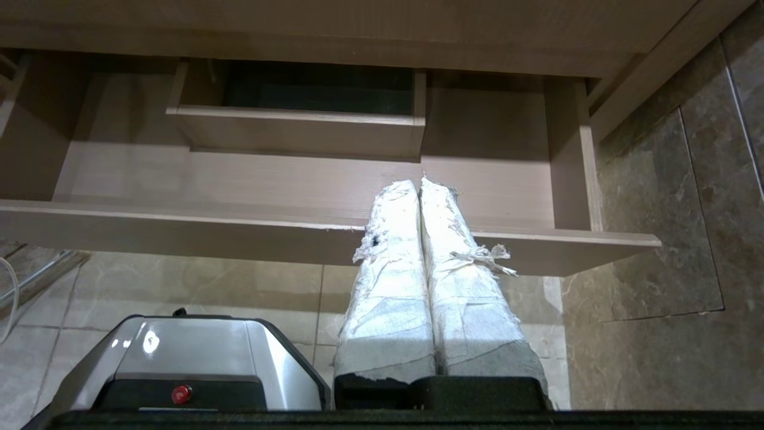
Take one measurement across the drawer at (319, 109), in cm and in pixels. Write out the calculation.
Physical size ≈ 42.0 cm
Edges: (168, 103), (424, 114)
Apparent size = sqrt((424 - 168)^2 + (114 - 103)^2) = 256 px
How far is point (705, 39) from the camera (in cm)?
48.5
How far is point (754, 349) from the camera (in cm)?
42.6
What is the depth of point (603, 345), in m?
0.724
